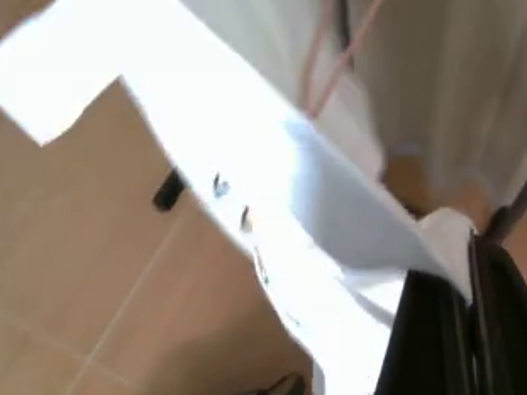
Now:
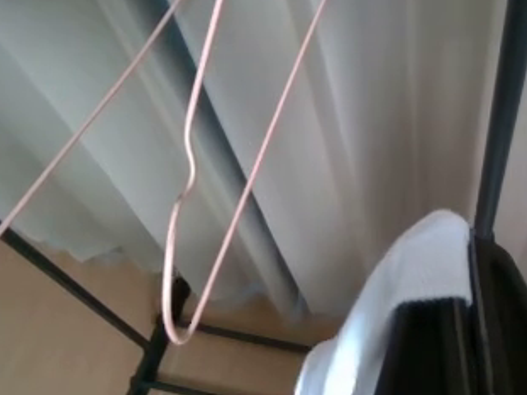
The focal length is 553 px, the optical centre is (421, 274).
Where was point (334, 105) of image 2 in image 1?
out of view
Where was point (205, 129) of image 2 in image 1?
out of view
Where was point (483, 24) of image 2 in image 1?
out of view
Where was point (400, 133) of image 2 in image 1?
out of view
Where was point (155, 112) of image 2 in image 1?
out of view
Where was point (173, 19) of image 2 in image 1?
out of view
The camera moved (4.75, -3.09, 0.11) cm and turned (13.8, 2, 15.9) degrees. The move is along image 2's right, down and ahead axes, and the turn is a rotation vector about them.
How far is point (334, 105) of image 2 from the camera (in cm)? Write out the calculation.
Same point in image 1: out of view, so can't triangulate
Depth by eye ≈ 67.7 cm
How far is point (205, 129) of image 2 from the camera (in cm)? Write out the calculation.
Same point in image 1: out of view, so can't triangulate
Depth by eye ≈ 79.9 cm
